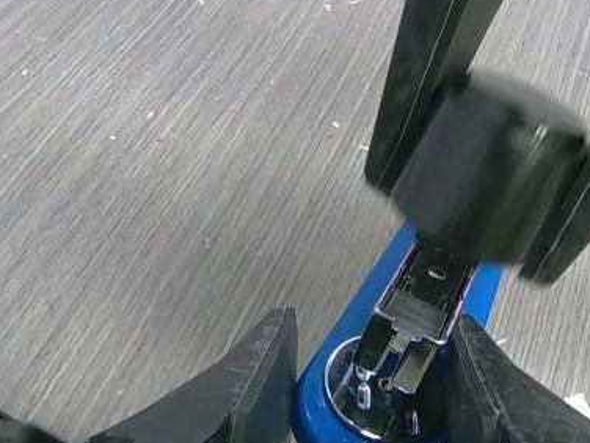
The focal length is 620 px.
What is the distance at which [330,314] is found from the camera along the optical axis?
266 mm

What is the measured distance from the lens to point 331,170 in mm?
306

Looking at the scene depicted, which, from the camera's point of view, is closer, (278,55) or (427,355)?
(427,355)

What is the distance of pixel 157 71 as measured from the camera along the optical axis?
328 mm

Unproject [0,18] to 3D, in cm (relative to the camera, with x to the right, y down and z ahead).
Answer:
(-14.8, -10.3, 33.7)

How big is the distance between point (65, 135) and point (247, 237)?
0.324 ft

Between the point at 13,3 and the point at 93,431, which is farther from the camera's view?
the point at 13,3

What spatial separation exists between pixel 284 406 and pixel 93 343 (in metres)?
0.152

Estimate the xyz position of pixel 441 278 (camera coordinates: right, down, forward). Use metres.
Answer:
(0.027, 0.011, 0.111)

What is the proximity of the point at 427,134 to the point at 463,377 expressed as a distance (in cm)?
4.0

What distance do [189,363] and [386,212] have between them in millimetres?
115

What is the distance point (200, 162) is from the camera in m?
0.301

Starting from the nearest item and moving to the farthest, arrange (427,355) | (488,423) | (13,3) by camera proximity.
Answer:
(488,423), (427,355), (13,3)

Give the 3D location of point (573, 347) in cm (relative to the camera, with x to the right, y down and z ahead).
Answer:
(12.7, 5.8, 26.5)

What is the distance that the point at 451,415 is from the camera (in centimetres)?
11.0

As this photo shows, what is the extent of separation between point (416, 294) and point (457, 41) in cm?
4.5

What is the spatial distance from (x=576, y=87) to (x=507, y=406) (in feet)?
1.046

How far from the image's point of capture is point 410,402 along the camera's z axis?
0.124m

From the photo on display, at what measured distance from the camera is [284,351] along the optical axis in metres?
0.121

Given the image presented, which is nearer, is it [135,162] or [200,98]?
[135,162]

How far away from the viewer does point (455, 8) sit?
3.73 inches

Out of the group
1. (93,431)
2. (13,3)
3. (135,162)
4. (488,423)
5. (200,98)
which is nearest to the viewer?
(488,423)

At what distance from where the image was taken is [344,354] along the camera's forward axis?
132 mm
